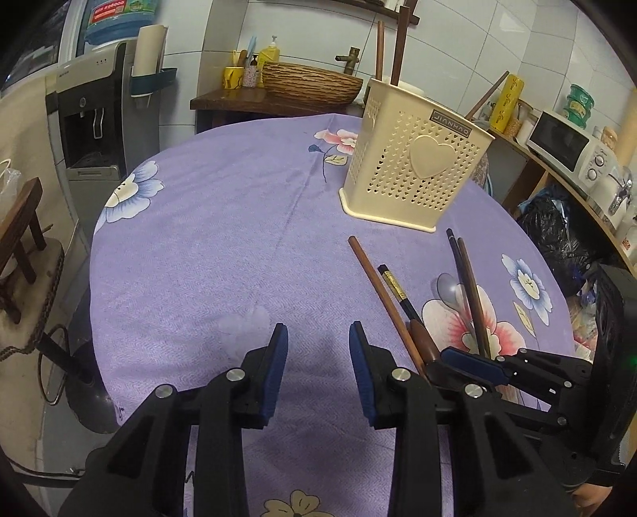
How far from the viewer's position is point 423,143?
0.673 feet

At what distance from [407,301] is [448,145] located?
0.541ft

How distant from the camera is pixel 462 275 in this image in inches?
10.03

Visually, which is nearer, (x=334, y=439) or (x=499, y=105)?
(x=334, y=439)

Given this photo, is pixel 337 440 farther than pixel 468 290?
No

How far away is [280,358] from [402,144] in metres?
0.22

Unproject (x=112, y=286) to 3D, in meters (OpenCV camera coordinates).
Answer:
(-0.166, 0.016, 0.144)

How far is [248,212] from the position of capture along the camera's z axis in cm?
23.7

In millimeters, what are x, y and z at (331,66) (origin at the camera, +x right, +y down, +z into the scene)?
(58, -953, 868)

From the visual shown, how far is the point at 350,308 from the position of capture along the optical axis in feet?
0.62

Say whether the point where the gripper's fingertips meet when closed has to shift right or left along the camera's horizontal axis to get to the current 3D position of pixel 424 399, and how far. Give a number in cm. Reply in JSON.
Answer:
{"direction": "right", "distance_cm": 3.3}

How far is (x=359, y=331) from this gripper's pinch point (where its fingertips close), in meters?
0.03

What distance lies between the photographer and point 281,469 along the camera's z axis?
101 mm

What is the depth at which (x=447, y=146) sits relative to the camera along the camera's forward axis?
8.09 inches

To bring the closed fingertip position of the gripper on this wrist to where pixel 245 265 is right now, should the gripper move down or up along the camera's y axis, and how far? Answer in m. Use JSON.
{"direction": "up", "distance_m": 0.036}

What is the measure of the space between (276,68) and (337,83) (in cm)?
20.9

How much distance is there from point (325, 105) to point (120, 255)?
2.615 ft

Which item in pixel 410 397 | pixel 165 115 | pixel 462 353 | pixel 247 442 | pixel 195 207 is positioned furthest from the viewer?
pixel 165 115

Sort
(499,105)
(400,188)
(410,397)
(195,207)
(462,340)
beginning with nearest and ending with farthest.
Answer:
(410,397), (462,340), (195,207), (400,188), (499,105)

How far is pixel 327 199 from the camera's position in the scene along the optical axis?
0.944 ft

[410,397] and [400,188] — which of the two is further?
[400,188]

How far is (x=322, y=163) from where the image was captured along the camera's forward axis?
35.0cm

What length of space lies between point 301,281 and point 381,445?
0.452 feet

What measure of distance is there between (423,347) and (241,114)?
86.0 cm

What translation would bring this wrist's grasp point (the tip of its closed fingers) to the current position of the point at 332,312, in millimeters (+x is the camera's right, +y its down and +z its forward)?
(10, 0, 53)

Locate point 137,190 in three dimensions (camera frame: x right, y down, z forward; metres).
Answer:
(-0.215, -0.091, 0.220)

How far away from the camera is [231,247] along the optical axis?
0.20 meters
